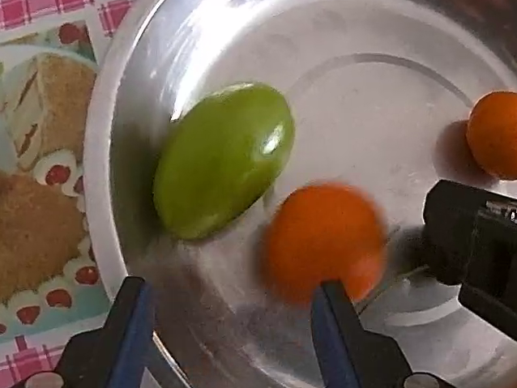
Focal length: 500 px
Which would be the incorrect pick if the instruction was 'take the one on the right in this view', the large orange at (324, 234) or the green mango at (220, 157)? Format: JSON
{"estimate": "the green mango"}
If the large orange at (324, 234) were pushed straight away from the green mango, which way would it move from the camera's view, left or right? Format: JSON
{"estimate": "right"}
